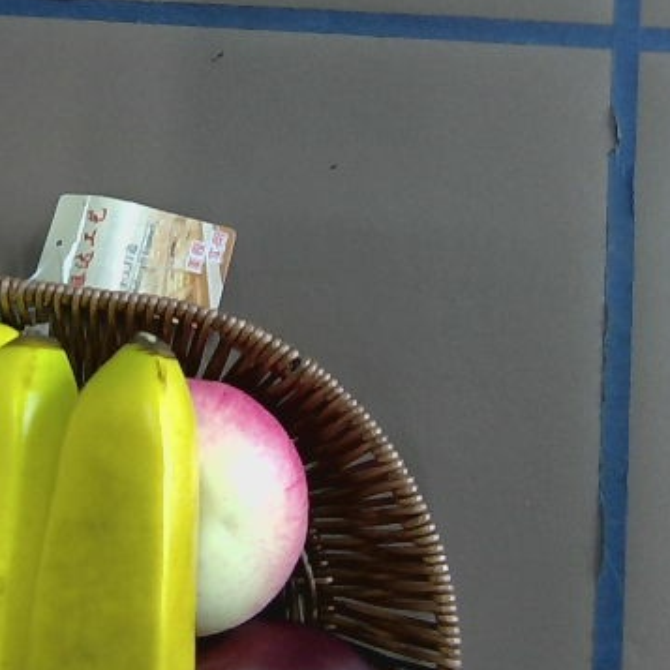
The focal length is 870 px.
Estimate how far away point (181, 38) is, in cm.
35.4
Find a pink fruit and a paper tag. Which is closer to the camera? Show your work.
Pink fruit: pixel (252, 472), depth ≈ 25.1 cm
Paper tag: pixel (106, 243), depth ≈ 33.2 cm
Comparison: 25.1 < 33.2
Closer: pink fruit
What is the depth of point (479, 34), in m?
0.34
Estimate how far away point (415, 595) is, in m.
0.28
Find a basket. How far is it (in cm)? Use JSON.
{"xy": [368, 584], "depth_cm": 29.5}
